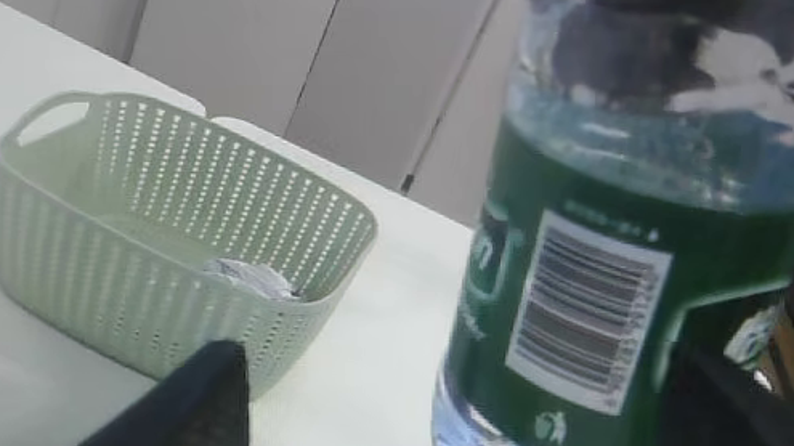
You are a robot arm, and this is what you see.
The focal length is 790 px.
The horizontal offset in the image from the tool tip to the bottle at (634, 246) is 0.03 metres right.
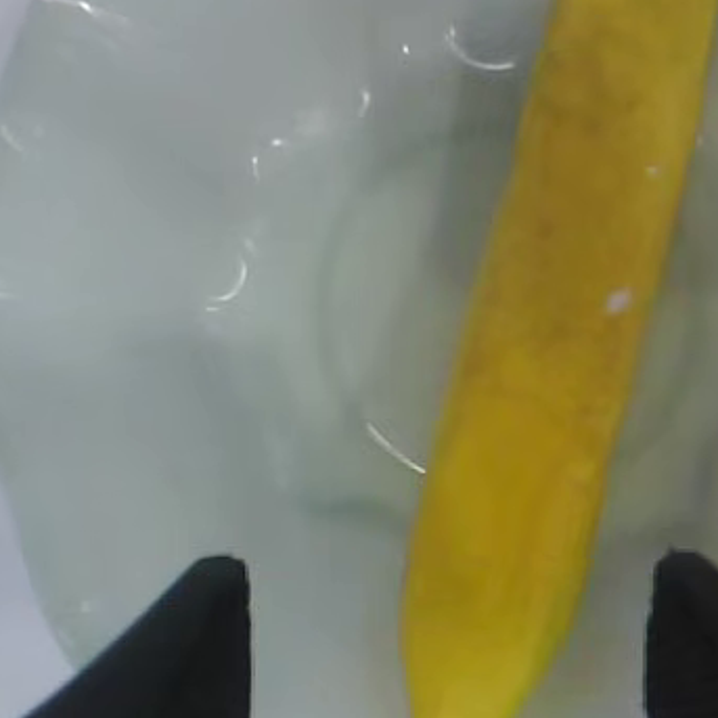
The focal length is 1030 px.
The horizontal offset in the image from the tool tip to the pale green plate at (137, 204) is 0.07 metres left.
